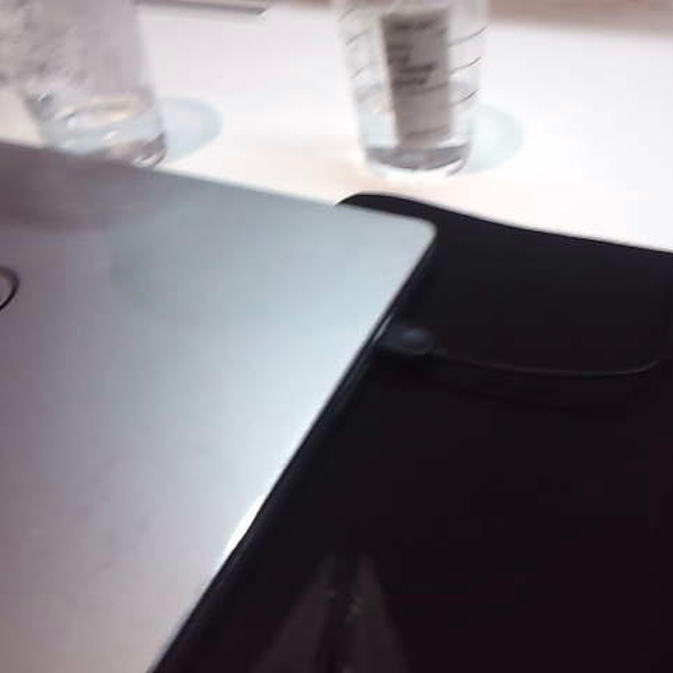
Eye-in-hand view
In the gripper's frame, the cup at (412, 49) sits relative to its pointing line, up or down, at 38 mm up.
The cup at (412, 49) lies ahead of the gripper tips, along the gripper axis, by 266 mm.
